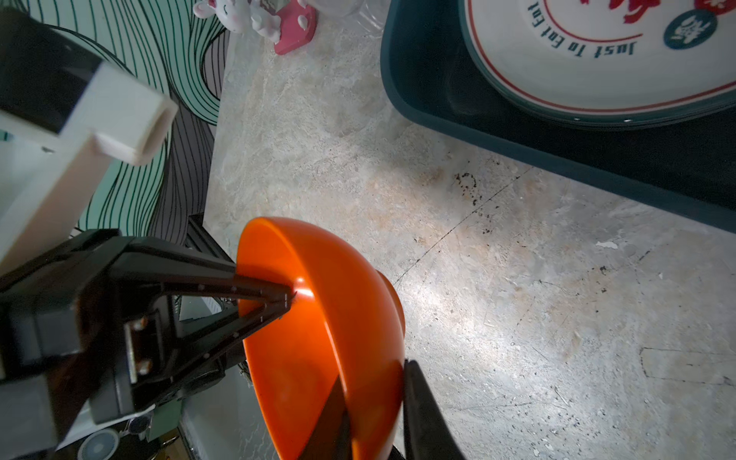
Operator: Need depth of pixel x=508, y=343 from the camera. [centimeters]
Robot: Roughly 22 cm from the viewpoint.
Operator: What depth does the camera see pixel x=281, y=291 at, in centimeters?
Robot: Pixel x=281, y=291 sits about 15 cm away.
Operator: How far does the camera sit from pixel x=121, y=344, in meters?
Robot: Depth: 0.11 m.
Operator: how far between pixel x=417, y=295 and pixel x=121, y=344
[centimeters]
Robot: Approximately 22 cm.
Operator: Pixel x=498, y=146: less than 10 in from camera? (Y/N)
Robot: Y
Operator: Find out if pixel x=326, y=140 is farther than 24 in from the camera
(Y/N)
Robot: N
